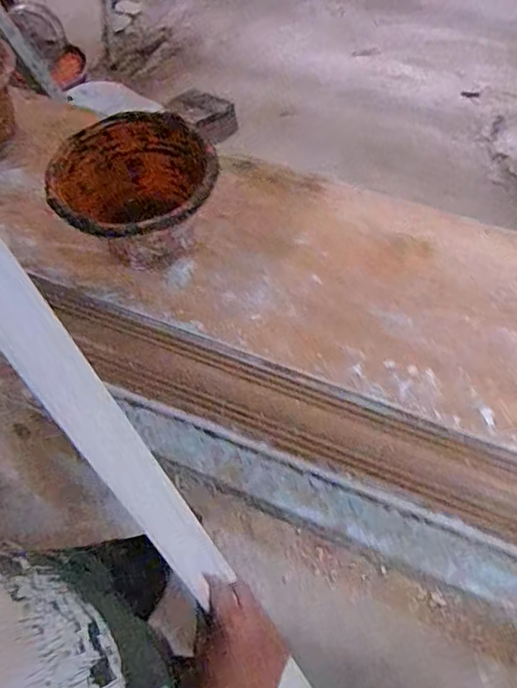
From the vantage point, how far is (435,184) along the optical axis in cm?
210.0

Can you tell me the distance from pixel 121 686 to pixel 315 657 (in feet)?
3.869

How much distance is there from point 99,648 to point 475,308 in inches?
28.65

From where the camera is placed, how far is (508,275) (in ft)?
2.967

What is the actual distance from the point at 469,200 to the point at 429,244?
4.306 ft

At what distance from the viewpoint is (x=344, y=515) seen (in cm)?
72.5

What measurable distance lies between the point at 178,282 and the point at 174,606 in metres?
0.550

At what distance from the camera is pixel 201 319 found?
87.5cm

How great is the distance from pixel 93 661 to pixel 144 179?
2.471ft

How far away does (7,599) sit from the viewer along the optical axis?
323 millimetres

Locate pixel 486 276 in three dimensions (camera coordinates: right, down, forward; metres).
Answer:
(0.380, -0.113, 0.907)

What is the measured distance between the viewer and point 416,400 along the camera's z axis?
0.809 m

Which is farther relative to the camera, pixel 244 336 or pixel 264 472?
pixel 244 336

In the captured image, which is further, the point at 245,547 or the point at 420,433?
the point at 245,547

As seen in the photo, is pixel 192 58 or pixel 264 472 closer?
pixel 264 472

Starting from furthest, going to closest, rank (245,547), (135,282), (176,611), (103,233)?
(245,547), (135,282), (103,233), (176,611)

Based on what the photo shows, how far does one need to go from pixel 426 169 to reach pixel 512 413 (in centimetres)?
156.3

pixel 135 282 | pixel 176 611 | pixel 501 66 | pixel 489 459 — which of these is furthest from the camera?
pixel 501 66

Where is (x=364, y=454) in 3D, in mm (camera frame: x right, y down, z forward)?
(140, 146, 717)

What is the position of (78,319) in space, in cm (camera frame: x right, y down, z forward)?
(-26.9, -3.7, 81.2)

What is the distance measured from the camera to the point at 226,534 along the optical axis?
56.68 inches

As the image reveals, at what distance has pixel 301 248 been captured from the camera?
0.946 metres

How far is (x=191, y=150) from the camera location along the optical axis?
3.007 ft
